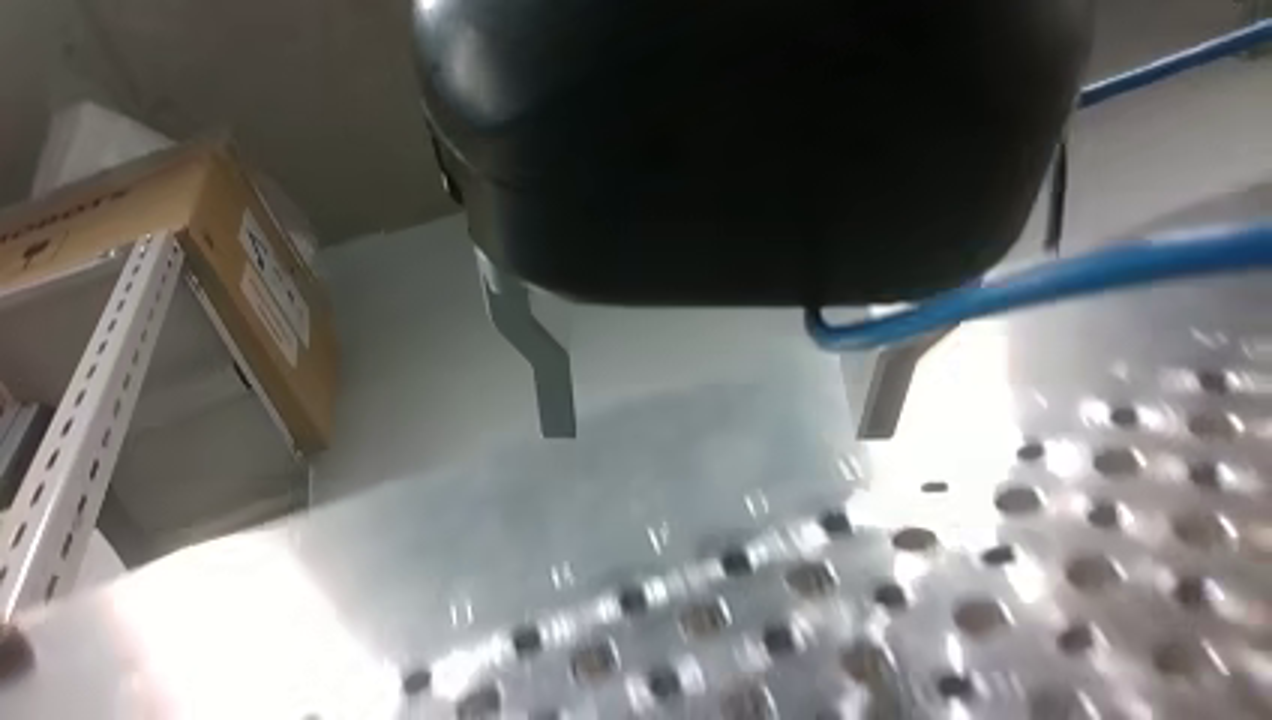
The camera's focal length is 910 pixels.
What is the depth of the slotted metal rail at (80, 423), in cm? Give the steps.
True span ~ 6.1 cm
Edges: (56, 415), (124, 438)
Apparent span = sqrt((124 - 56)**2 + (438 - 415)**2) = 72 px
Depth = focal length * true span / apparent span = 910 * 6.1 / 72 = 77.1 cm
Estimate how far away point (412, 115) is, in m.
2.054
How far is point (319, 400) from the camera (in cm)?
145.6
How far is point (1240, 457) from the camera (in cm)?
16.0
